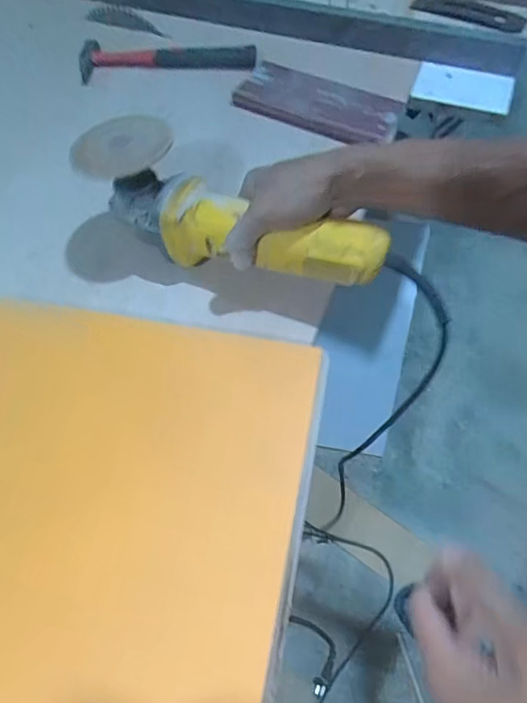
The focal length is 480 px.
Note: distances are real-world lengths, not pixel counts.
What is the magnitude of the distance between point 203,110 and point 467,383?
1.018 metres

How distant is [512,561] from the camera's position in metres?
1.076

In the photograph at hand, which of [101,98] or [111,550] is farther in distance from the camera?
[101,98]

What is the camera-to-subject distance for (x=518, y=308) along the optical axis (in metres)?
1.323

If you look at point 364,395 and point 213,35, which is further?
point 364,395

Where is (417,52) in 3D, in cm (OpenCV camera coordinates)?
(20.0, -38.8, 62.8)

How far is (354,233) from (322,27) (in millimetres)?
427

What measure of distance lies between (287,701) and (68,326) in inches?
36.24

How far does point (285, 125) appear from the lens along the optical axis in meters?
0.591

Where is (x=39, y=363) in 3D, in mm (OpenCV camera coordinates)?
(-202, 11, 437)

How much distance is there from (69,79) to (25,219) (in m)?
0.269

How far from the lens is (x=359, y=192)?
14.60 inches

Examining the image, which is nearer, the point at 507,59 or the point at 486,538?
the point at 507,59

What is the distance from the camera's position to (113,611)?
0.425 meters

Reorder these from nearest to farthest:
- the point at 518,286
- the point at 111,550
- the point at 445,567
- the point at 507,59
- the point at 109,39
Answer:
the point at 111,550, the point at 507,59, the point at 109,39, the point at 445,567, the point at 518,286

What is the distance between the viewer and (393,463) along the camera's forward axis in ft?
3.901

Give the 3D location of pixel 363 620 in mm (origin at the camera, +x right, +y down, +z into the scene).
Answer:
(214, 572, 1028)

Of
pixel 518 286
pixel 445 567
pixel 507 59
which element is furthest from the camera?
pixel 518 286

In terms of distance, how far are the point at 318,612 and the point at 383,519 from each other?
0.813 feet

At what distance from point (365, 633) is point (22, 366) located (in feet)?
3.045

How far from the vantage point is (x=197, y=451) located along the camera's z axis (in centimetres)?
45.8

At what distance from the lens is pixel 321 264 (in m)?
0.401

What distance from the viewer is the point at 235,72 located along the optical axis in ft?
2.088
